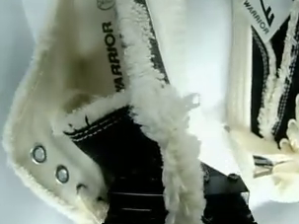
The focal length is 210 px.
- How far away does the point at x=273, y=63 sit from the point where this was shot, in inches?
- Close to 4.4 inches.
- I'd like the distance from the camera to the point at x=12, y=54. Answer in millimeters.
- I'd say 137 millimeters.
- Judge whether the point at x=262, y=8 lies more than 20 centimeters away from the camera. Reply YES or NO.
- NO.
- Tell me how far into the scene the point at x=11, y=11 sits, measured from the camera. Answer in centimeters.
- Depth: 13.9 centimeters.
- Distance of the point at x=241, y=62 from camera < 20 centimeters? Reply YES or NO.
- YES.
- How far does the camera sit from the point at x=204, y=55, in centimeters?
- 15.6 centimeters or so.
